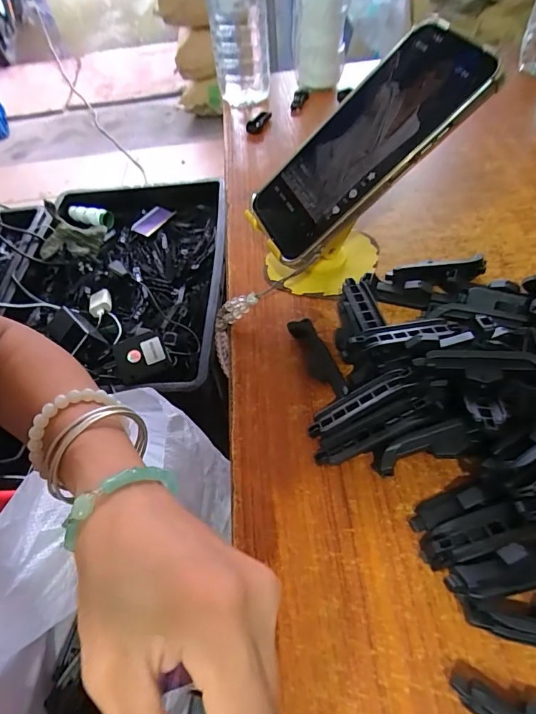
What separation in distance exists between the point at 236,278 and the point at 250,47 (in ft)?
1.157

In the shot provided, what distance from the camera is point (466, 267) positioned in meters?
0.323

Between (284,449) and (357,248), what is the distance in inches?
7.79

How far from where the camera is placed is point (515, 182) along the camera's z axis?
0.410 m

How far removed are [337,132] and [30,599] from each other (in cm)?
41.8

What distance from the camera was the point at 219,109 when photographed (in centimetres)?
182.5

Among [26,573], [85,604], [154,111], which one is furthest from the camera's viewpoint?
[154,111]

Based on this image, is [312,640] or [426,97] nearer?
[312,640]

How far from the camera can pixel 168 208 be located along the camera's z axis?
1.006m

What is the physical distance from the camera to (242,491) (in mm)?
244

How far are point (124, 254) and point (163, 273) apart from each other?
12.5 cm

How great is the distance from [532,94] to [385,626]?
2.105 ft

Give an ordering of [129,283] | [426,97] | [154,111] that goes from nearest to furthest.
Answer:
[426,97], [129,283], [154,111]

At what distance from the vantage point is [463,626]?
0.650ft

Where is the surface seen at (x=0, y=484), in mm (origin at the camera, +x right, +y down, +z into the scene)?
(-305, 145, 473)

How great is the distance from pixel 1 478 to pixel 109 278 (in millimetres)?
479

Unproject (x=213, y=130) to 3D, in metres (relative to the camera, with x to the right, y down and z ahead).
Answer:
(-0.247, -1.019, 1.871)

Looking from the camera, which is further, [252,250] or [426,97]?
[252,250]

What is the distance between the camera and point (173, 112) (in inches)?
76.02

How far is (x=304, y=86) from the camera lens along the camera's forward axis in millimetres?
567

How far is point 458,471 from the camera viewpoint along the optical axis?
9.54 inches

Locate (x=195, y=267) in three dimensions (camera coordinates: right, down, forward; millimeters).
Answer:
(-151, -188, 872)

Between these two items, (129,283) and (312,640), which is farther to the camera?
(129,283)
